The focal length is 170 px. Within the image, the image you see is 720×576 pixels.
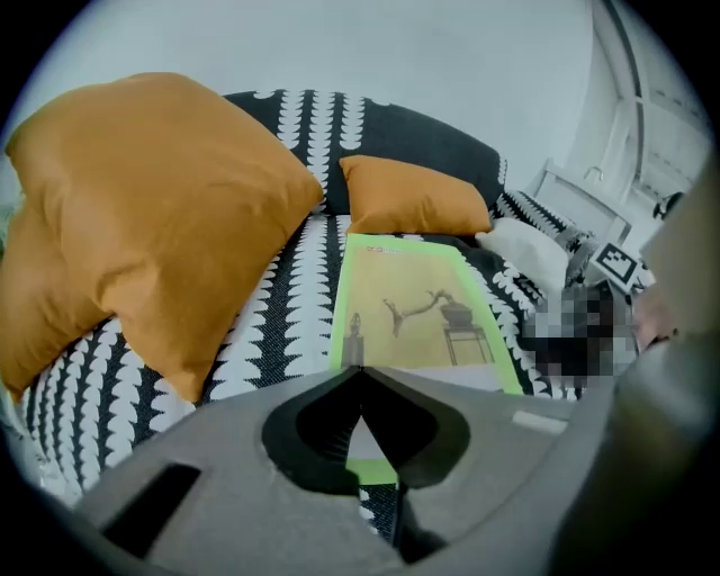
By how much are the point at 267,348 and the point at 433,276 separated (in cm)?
18.5

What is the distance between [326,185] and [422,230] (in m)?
0.243

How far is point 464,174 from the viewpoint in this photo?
41.1 cm

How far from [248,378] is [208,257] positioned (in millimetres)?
110

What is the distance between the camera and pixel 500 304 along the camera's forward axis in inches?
8.52

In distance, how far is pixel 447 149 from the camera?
0.364 metres

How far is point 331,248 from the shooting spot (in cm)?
26.2

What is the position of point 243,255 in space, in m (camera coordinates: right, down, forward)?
(-0.127, -0.034, 0.159)

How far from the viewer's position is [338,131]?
293mm

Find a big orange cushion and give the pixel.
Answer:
(147,224)

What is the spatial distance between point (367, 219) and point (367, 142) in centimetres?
21.0

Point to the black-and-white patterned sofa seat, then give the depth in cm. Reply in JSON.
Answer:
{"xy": [286, 315], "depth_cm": 16.3}

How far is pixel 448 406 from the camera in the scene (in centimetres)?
6.0

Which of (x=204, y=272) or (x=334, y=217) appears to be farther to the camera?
(x=334, y=217)

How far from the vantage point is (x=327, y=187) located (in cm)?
36.1

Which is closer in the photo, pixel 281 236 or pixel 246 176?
pixel 246 176

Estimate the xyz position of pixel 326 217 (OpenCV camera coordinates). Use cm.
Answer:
(-8.5, -16.7, 38.0)

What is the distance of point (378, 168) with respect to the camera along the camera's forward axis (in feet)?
0.996

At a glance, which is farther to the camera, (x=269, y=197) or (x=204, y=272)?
(x=269, y=197)

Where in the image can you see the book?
(416, 311)
